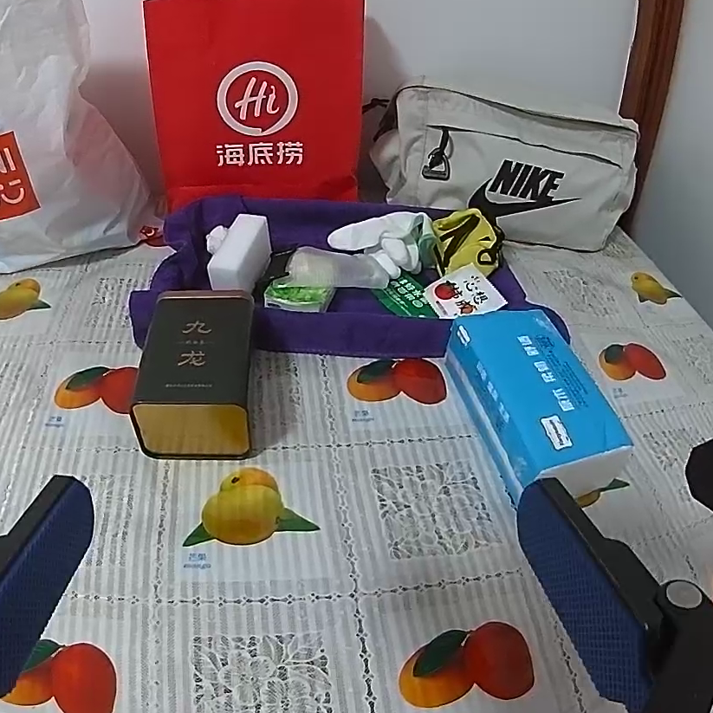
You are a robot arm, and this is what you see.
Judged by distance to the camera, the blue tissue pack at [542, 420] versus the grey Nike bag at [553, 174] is closer.
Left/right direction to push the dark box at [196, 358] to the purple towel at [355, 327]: right.
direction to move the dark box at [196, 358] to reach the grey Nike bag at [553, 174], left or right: right
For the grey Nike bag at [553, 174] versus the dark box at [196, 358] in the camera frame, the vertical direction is up.
